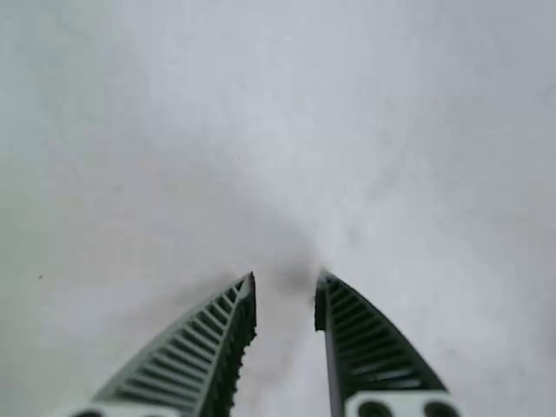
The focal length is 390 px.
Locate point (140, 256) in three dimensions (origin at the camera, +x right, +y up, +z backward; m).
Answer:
(-0.051, -0.018, -0.145)

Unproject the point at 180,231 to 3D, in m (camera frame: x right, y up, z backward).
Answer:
(-0.036, -0.008, -0.145)

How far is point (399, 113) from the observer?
0.141 meters

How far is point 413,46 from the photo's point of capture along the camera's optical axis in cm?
13.9

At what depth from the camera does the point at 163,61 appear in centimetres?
13.8

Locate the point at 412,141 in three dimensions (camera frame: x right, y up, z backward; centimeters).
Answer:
(4.9, 2.5, -14.2)

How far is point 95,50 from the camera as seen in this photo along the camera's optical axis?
0.450 feet

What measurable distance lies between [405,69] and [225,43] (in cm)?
6.4

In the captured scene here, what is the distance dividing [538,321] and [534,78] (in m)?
0.090

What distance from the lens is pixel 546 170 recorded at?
141 mm

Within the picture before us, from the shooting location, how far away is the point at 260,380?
0.501 feet

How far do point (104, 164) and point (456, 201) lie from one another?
129 mm

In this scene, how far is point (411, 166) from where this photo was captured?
14.3cm

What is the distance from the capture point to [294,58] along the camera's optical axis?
0.138 m

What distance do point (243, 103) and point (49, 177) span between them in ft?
0.244

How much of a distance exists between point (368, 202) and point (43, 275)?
0.404 feet

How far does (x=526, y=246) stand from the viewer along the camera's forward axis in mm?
145

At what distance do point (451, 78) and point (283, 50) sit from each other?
6.0 cm
